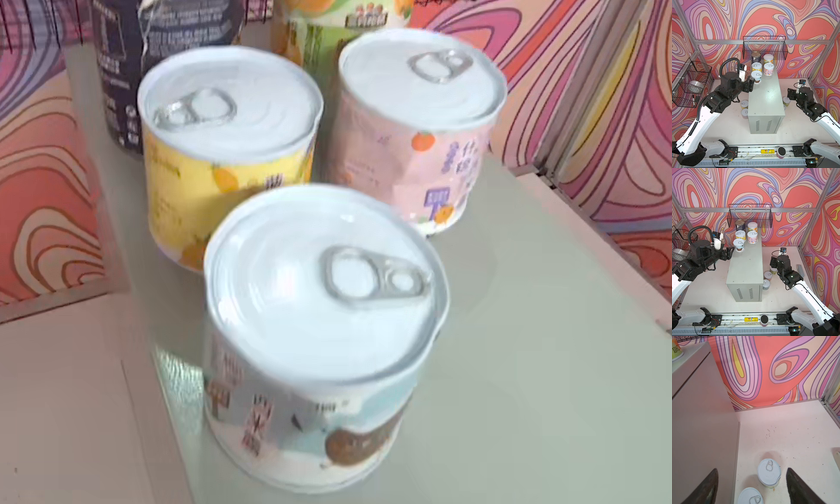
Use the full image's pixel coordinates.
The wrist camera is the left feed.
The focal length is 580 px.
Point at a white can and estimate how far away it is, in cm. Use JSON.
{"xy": [320, 335], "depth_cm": 16.5}
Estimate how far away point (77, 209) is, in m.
0.646
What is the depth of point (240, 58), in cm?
25.8
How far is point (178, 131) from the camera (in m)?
0.221
